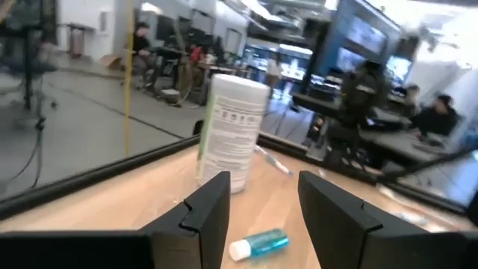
> wrist view, how much up or down to line the jaws with the white cap at (x=240, y=246)? Use a full sentence.
In the tool frame, the white cap at (x=240, y=246)'s up/down displacement from the approach line is 18.4 centimetres down.
> How far in the gripper's pointing direction does the white cap at (x=240, y=246) lie beyond the fingertips? Use a full sentence.
In the gripper's forward direction, the gap from the tips to the white cap at (x=240, y=246) measures 14.8 centimetres.
> Determine if the white cap at (x=240, y=246) is positioned left of the end effector. Return a boolean.
true
